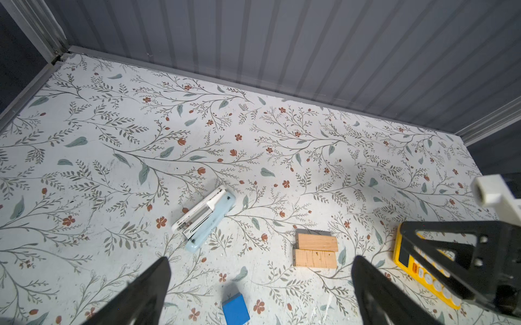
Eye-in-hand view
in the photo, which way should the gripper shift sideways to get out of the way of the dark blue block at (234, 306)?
right
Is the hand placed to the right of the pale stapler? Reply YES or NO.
YES
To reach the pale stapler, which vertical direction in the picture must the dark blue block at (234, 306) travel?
up
